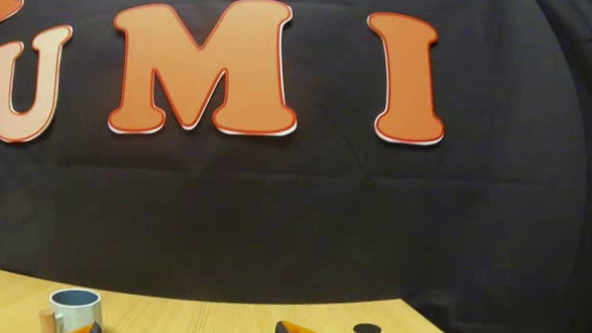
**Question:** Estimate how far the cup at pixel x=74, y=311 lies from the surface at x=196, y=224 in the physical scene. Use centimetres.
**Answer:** 29.7 cm

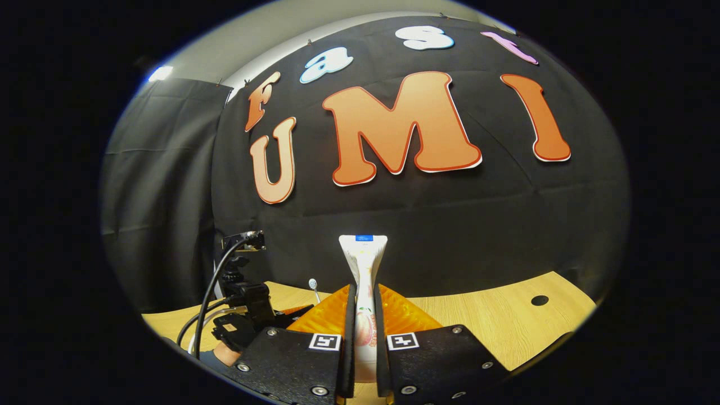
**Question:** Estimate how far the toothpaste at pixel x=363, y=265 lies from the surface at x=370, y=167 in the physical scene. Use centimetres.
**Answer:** 31.0 cm

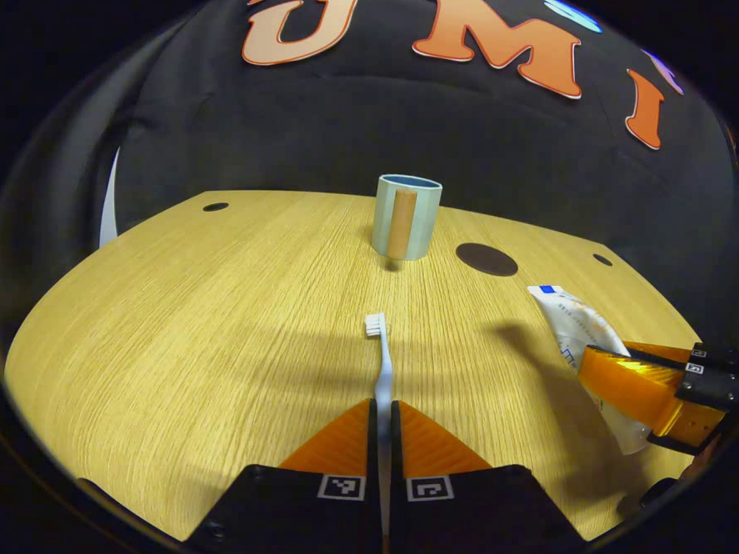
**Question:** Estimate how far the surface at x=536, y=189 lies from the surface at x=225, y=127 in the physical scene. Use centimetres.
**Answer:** 76.0 cm

